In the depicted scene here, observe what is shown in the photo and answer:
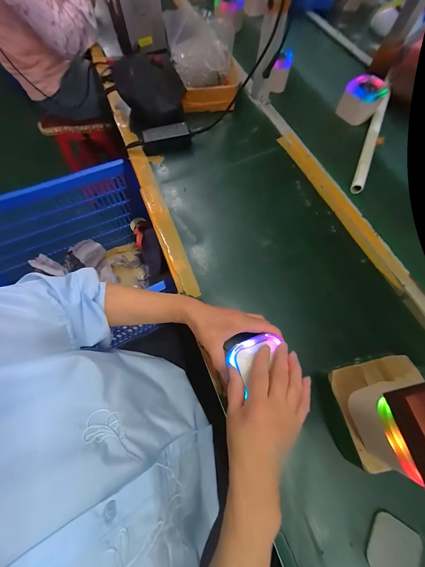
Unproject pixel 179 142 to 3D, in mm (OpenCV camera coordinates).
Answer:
(-84, -356, 531)

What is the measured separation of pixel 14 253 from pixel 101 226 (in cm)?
30.2

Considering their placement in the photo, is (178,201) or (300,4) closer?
(178,201)

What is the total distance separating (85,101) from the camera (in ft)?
2.69

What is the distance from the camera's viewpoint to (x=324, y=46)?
793 millimetres

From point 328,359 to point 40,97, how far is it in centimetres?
134.4

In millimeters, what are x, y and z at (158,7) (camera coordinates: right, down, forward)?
(-164, -830, 634)

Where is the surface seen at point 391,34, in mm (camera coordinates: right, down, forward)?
(535, -741, 627)

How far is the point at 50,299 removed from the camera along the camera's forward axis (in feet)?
0.94

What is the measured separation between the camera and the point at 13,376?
7.05 inches

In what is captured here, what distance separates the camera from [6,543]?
132 mm

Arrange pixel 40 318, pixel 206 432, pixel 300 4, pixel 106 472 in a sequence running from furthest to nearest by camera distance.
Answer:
pixel 300 4, pixel 206 432, pixel 40 318, pixel 106 472

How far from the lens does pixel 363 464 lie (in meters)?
0.28

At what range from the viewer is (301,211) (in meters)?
0.48

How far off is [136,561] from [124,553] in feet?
0.05

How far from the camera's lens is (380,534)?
0.28 m

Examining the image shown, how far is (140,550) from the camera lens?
180 mm

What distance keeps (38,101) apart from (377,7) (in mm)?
1444

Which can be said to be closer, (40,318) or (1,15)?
(40,318)

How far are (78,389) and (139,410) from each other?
0.278 feet

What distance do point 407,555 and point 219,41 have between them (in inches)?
39.96

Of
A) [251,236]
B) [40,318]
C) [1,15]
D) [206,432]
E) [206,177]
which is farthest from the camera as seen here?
[1,15]
